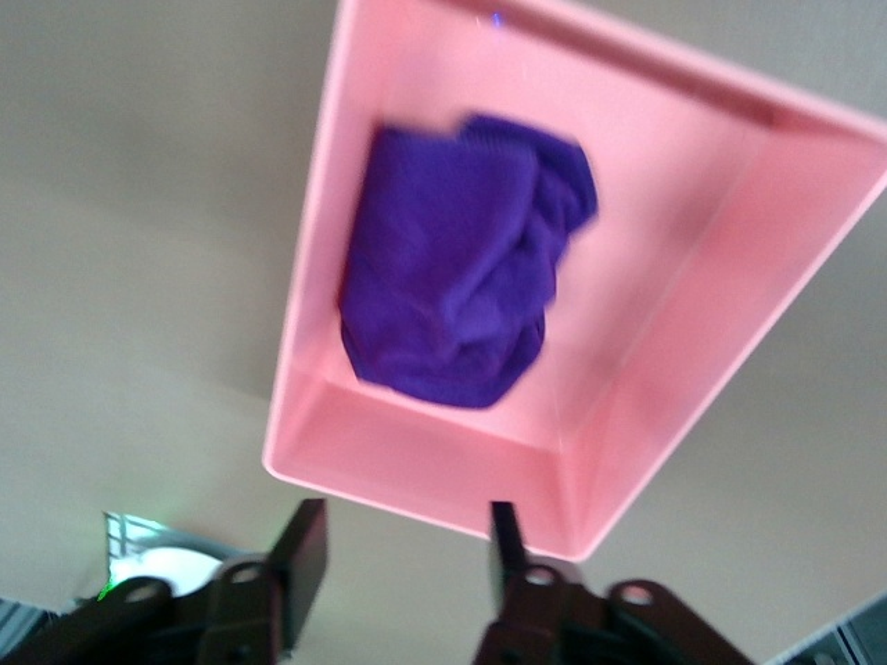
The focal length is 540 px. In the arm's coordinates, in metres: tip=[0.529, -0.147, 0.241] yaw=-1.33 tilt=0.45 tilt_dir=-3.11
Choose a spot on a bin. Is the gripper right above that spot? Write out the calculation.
Bin: pixel (417, 473)
Spot straight below the gripper: (458, 251)
Offset right in the picture: about -0.029 m
Offset up in the picture: about -0.178 m
Picture right, in the arm's axes = (cos(yaw), sin(yaw)) = (cos(-1.33), sin(-1.33)) = (0.238, -0.971)
Picture up, in the arm's axes = (-sin(yaw), cos(yaw)) = (0.971, 0.238)
Move = offset right * picture right + offset up * picture up = -0.029 * (0.238, -0.971) + (-0.178) * (0.971, 0.238) = (-0.180, -0.014) m
Goal = tip + move = (0.529, -0.147) + (-0.180, -0.014) = (0.349, -0.161) m
Distance to move = sqrt((-0.180)^2 + (-0.014)^2) = 0.181 m
Lined up (within 0.02 m)? 0.181 >= 0.02, so no
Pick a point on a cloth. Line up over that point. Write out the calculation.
Cloth: pixel (458, 291)
Spot straight below the gripper: (458, 251)
Offset right in the picture: about 0.001 m
Offset up in the picture: about -0.027 m
Picture right, in the arm's axes = (cos(yaw), sin(yaw)) = (cos(-1.33), sin(-1.33)) = (0.238, -0.971)
Picture up, in the arm's axes = (-sin(yaw), cos(yaw)) = (0.971, 0.238)
Move = offset right * picture right + offset up * picture up = 0.001 * (0.238, -0.971) + (-0.027) * (0.971, 0.238) = (-0.026, -0.007) m
Goal = tip + move = (0.529, -0.147) + (-0.026, -0.007) = (0.503, -0.154) m
Distance to move = sqrt((-0.026)^2 + (-0.007)^2) = 0.027 m
Already lined up (within 0.02 m)? 0.027 >= 0.02, so no
